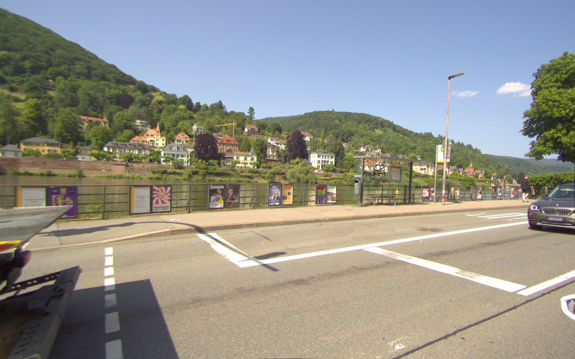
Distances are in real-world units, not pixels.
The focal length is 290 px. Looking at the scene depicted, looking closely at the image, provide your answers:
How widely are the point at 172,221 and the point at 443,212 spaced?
11.0 meters

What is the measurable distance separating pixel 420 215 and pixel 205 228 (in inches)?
326

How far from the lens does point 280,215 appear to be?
9812 mm

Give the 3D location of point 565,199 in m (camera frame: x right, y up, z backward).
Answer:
(8.35, -0.50, -8.93)

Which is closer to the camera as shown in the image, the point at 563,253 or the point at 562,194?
the point at 563,253

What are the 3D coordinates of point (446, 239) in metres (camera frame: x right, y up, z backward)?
(3.92, -1.38, -7.37)

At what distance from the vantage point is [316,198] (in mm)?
14672

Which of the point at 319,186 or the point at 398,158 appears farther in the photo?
the point at 398,158

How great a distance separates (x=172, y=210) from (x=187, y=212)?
2.57 feet

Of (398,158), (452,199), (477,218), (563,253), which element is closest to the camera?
(563,253)

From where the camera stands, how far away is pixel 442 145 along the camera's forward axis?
59.0 feet

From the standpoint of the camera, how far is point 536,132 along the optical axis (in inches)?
1568

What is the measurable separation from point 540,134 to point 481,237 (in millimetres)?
40134

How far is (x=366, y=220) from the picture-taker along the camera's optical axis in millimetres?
10354

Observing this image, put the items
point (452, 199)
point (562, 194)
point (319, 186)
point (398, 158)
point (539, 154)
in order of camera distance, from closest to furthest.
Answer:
point (562, 194) < point (319, 186) < point (398, 158) < point (452, 199) < point (539, 154)

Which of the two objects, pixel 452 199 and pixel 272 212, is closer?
pixel 272 212

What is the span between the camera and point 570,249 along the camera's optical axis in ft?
20.8

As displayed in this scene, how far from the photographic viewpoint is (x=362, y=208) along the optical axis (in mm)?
12510

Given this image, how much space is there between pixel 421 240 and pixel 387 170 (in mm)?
9915

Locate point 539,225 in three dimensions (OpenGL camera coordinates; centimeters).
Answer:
(817, -138, -964)

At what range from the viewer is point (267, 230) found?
7.98 metres

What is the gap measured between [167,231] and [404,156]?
490 inches

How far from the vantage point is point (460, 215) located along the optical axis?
1198 centimetres
